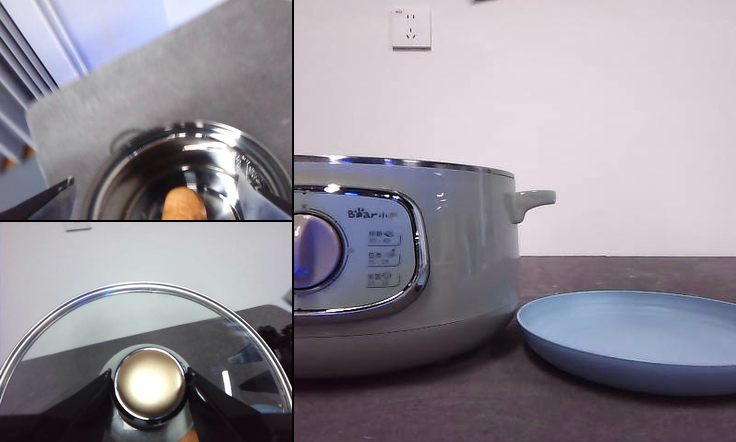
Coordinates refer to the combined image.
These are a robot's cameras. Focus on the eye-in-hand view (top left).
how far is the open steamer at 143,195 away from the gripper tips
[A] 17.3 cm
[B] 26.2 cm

B

